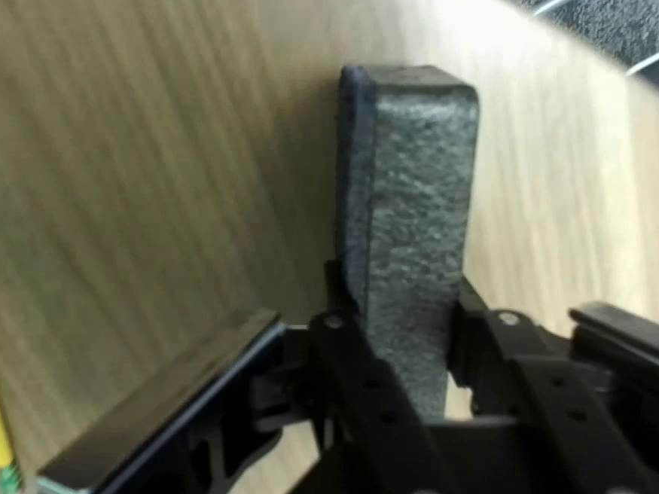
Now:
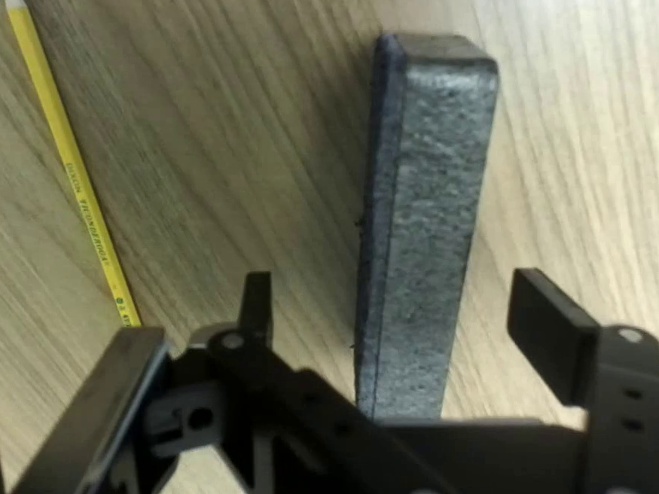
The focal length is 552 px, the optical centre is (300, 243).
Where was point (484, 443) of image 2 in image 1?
on the gripper
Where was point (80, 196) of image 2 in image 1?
out of view
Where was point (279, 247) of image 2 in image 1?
[167, 331]
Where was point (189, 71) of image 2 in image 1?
[80, 136]
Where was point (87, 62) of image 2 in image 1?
out of view
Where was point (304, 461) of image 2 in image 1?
on the gripper
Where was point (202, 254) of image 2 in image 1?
[80, 334]
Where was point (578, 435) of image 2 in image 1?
on the gripper
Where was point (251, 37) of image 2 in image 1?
[150, 108]
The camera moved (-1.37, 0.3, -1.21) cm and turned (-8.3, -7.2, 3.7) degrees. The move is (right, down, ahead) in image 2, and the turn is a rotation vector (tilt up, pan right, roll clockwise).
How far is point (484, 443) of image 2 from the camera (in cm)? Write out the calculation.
Same point in image 1: it moves with the camera, so can't triangulate
Depth ≈ 9.1 cm
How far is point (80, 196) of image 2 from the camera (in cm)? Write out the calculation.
Same point in image 1: out of view, so can't triangulate
Depth ≈ 22.1 cm
